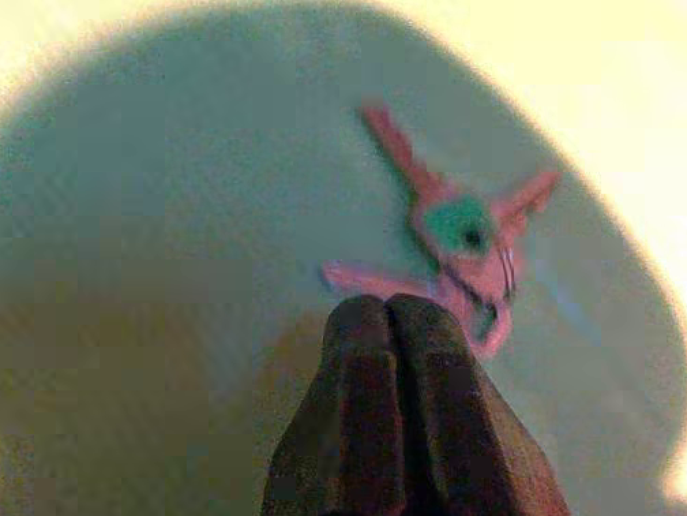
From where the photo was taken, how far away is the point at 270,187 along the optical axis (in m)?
0.123

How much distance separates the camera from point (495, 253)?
141mm

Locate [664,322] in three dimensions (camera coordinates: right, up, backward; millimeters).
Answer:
(96, -20, -165)

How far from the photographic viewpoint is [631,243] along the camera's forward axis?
0.551ft

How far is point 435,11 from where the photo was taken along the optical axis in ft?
0.529

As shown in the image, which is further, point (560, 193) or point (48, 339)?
point (560, 193)

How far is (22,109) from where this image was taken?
106 mm

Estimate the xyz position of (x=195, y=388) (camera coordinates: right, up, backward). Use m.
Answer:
(-0.027, -0.024, -0.099)

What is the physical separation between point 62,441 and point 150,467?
15mm

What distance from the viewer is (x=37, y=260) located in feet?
0.323

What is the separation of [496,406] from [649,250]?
0.423 ft

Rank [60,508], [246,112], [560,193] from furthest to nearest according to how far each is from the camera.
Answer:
[560,193] → [246,112] → [60,508]

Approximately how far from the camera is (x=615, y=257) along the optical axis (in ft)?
0.535

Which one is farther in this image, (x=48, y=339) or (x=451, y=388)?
(x=48, y=339)

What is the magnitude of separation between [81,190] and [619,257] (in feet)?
0.476

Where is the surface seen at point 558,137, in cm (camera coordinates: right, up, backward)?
(6.4, 3.6, -16.7)

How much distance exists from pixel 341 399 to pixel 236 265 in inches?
2.09

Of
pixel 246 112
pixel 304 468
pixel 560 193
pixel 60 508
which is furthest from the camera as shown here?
pixel 560 193

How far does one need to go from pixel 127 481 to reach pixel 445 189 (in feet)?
0.319

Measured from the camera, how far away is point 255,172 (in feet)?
0.403

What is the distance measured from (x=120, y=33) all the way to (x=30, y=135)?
0.102 feet

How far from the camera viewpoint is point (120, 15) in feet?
0.395
